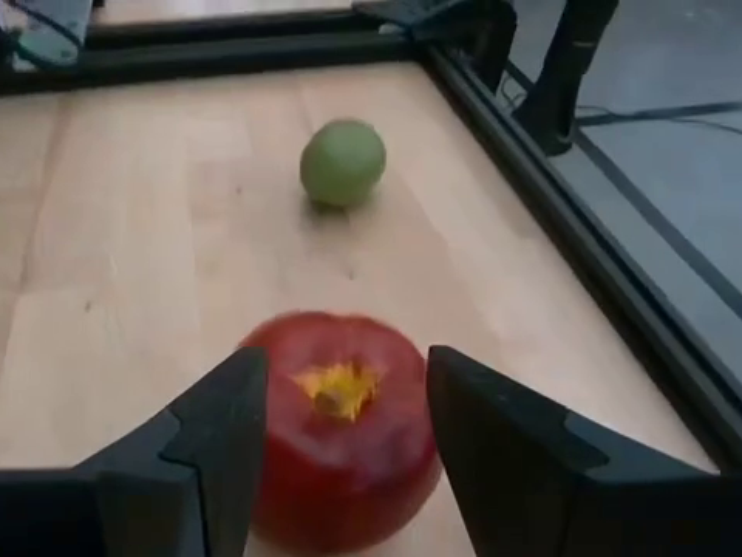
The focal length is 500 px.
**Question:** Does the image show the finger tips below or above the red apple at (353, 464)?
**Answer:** above

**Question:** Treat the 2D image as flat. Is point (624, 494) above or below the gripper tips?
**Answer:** below

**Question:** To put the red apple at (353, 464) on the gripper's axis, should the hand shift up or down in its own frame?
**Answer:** down

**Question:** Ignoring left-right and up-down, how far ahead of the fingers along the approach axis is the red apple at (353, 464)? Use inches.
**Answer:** around 0.3in

